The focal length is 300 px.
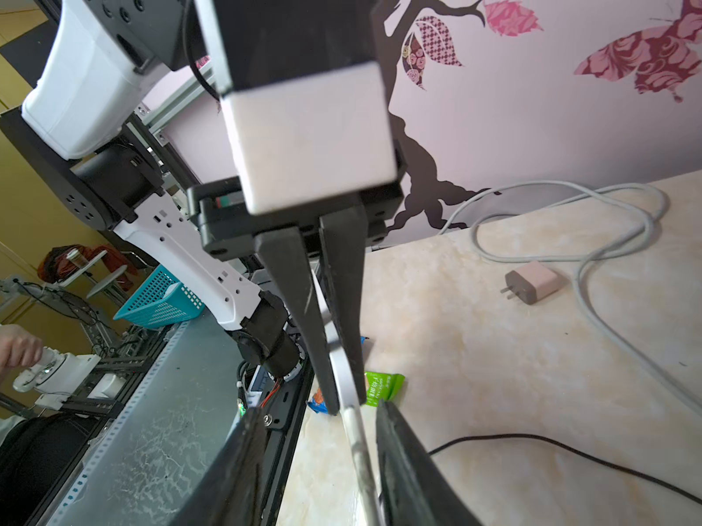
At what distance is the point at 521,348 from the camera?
391 mm

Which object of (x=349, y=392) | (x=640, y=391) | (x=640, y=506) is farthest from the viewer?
(x=640, y=391)

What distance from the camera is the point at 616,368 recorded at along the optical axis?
340 mm

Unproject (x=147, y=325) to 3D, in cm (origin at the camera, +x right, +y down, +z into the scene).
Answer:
(-62.8, 17.9, 84.1)

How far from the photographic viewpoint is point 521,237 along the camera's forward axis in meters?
0.51

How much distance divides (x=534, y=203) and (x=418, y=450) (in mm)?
603

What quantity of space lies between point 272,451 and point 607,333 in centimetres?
43.8

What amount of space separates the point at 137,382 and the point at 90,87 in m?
0.73

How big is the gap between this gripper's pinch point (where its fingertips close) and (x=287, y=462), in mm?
388

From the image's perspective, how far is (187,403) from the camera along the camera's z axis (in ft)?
1.86

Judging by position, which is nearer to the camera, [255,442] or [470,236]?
[255,442]

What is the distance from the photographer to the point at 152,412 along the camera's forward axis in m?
0.59

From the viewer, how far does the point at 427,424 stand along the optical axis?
37.0cm

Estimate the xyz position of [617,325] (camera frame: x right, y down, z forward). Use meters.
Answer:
(0.291, 0.064, 0.367)

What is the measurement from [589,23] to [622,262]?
0.30 m

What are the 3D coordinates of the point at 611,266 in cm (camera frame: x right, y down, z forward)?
(32.6, 0.4, 41.6)

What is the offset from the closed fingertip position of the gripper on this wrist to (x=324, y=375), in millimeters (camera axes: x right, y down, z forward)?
(-2, 0, 37)

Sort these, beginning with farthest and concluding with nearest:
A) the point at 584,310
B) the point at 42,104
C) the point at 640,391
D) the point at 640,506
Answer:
the point at 584,310, the point at 640,391, the point at 640,506, the point at 42,104

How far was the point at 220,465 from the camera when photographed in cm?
6.8

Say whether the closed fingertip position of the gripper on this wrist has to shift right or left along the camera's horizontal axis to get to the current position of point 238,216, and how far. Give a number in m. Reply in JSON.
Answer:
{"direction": "left", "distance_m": 0.038}

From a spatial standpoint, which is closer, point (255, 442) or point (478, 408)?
point (255, 442)

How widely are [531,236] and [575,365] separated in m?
0.21

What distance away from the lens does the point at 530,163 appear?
553 millimetres

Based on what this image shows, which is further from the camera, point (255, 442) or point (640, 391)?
point (640, 391)

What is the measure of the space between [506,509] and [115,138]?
0.52 meters

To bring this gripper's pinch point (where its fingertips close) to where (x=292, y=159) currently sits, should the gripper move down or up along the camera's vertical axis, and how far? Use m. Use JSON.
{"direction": "up", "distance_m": 0.066}

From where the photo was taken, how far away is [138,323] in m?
0.84
